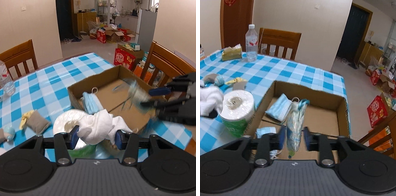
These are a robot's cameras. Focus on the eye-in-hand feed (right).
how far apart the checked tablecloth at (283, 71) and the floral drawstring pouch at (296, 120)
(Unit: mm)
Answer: Straight line: 489 millimetres.
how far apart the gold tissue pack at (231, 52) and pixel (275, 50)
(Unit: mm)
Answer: Straight line: 492 millimetres.
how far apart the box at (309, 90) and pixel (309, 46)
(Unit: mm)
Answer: Straight line: 1910 millimetres.
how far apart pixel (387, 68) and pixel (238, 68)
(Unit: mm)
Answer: Straight line: 4147 millimetres.
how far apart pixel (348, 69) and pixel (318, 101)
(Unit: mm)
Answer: Straight line: 2873 millimetres.
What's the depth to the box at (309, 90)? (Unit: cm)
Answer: The box at (309, 90) sits about 38.0 centimetres away.
